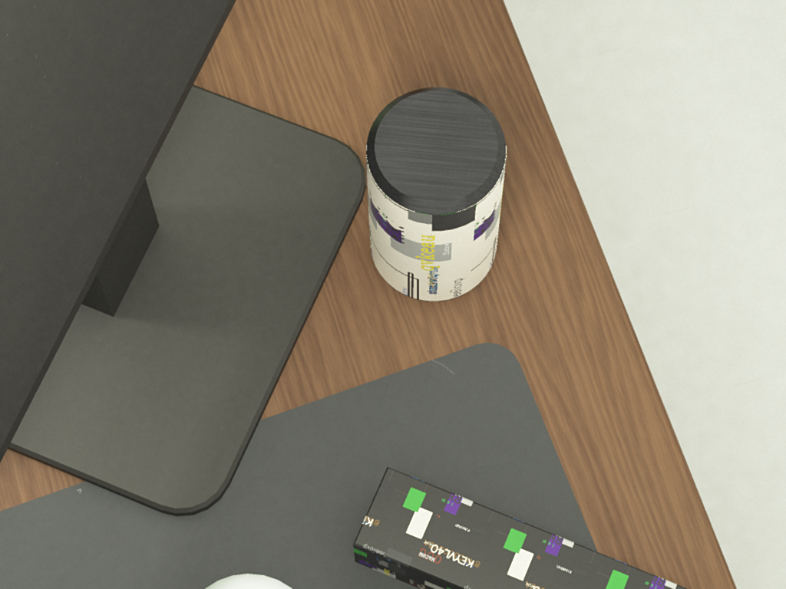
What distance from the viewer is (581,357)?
104.6 centimetres

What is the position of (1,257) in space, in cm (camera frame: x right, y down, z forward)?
(-15.8, -1.5, 81.9)

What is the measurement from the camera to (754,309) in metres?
1.796

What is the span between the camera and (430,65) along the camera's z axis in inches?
43.58

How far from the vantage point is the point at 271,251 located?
41.56 inches

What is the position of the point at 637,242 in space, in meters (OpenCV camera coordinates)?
(0.219, -0.046, 1.820)

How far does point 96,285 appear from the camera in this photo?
1.006 m

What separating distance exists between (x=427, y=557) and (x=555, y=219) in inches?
8.14

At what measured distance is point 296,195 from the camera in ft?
3.501

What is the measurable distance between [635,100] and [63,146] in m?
1.098

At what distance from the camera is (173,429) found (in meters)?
1.021

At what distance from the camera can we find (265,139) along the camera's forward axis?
107.9cm

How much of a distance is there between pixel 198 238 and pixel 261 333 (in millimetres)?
63

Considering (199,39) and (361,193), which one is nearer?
(199,39)

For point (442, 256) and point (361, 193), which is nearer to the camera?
point (442, 256)

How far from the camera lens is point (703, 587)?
100.2 centimetres

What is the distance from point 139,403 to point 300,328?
90 mm

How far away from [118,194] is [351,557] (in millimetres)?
217

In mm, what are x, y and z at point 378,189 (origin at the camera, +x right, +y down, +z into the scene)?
(-7, -49, 955)

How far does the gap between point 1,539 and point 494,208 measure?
29.5 centimetres

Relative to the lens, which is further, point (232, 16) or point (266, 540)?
point (232, 16)
